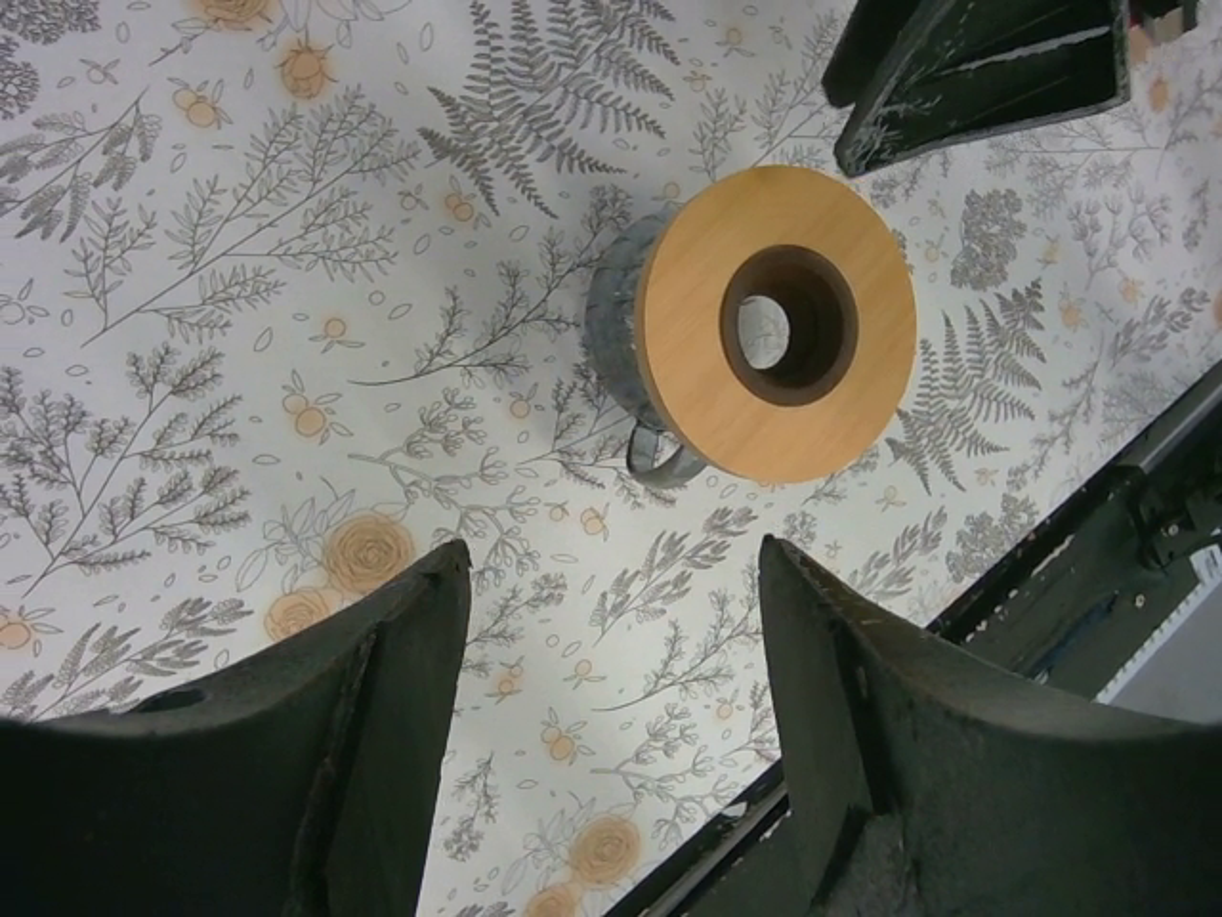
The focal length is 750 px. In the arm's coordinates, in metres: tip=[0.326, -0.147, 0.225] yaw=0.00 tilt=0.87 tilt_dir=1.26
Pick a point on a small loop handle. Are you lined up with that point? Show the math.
Small loop handle: at (659, 453)
Going straight down, the gripper lands at: (462, 481)
Error right in the picture ≈ 0.101 m
Error up in the picture ≈ 0.011 m
Picture right, in the arm's axes = (cos(yaw), sin(yaw)) = (cos(0.00), sin(0.00)) = (1.000, 0.000)
Picture up, in the arm's axes = (-sin(yaw), cos(yaw)) = (0.000, 1.000)
Move = error right × picture right + error up × picture up = 0.101 × (1.000, 0.000) + 0.011 × (0.000, 1.000) = (0.101, 0.011) m
New position = tip + move = (0.326, -0.147) + (0.101, 0.011) = (0.427, -0.136) m
Length of the move = √(0.101² + 0.011²) = 0.102 m
Lined up (within 0.02 m)? 0.102 ≥ 0.02, so no
